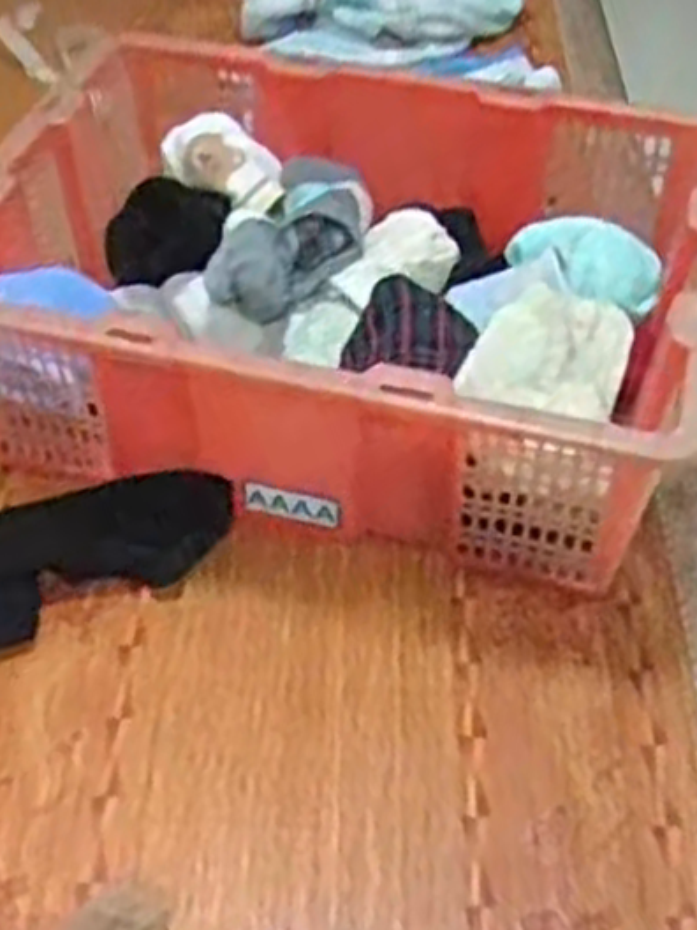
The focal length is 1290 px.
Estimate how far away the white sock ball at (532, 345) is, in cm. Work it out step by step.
Endpoints: (478, 337), (624, 376)
Real size ≈ 9.3 cm
Size in the image = √((624 - 478)² + (376 - 337)²) = 151 px
Depth = focal length · real size / size in the image = 1290 · 9.3 / 151 = 79.5 cm
